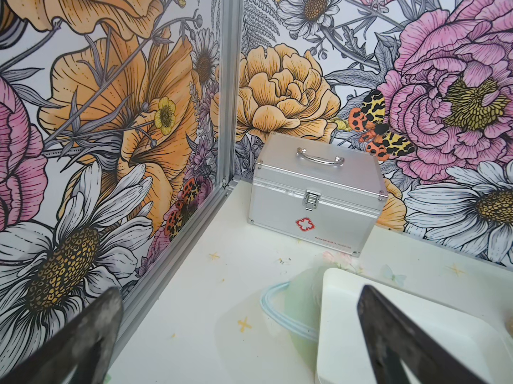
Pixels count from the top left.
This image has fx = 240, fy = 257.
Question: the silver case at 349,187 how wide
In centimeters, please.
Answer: 24.9 cm

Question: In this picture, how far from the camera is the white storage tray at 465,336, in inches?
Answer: 15.8 in

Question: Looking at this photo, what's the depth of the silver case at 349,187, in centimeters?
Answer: 44.8 cm

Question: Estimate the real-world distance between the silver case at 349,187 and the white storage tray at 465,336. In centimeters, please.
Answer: 29.3 cm

